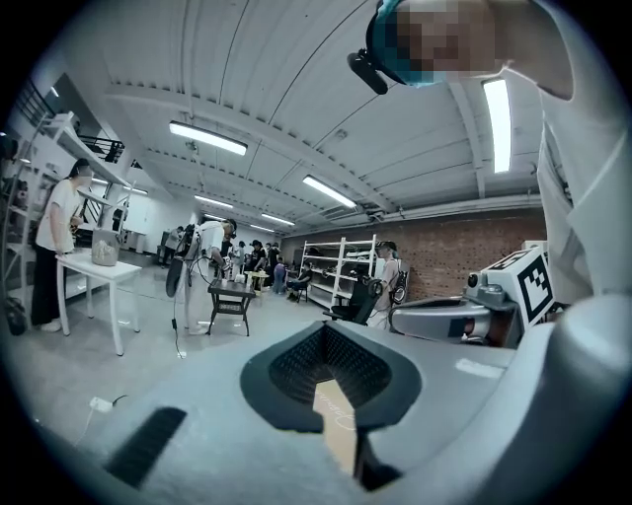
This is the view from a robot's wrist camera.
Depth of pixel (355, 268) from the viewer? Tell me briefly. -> Roughly 3.74 metres from the viewpoint.
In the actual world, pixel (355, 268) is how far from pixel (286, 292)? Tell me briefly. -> Estimated: 2.36 metres.
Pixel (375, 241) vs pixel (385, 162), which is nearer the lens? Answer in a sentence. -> Pixel (385, 162) sits closer.
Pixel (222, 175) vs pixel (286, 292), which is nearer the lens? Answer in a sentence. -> The nearer one is pixel (222, 175).
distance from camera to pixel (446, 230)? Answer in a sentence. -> I'd say 2.39 metres.
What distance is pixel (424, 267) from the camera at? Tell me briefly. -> Roughly 2.66 metres from the viewpoint.
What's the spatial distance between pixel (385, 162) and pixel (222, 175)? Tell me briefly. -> Estimated: 3.43 metres.
